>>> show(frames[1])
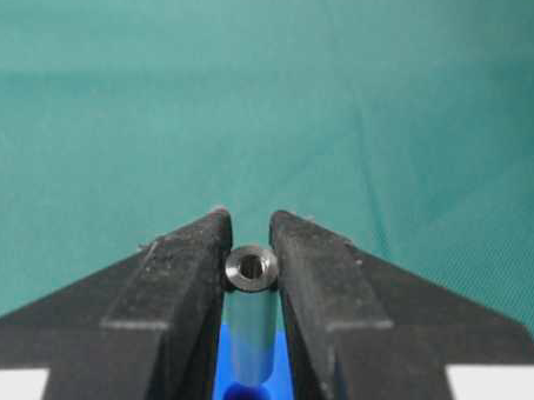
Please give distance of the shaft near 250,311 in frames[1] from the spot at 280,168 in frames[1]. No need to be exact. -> Around 0.19m, point to point.
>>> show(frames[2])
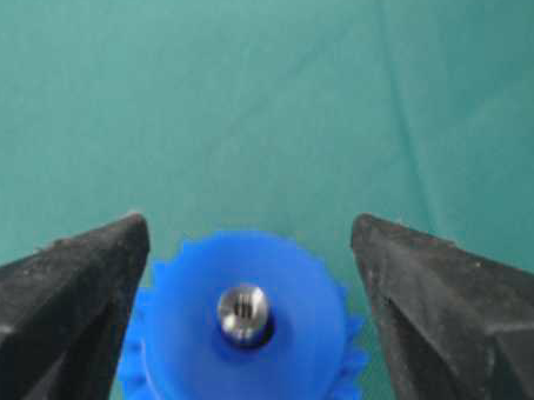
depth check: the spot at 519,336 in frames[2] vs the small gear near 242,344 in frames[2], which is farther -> the small gear near 242,344 in frames[2]
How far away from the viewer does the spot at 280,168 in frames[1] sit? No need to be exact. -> It's about 0.33m away.
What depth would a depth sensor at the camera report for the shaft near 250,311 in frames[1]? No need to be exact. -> I'd say 0.14m.
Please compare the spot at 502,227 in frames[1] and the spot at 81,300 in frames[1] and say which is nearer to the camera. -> The spot at 81,300 in frames[1] is nearer the lens.
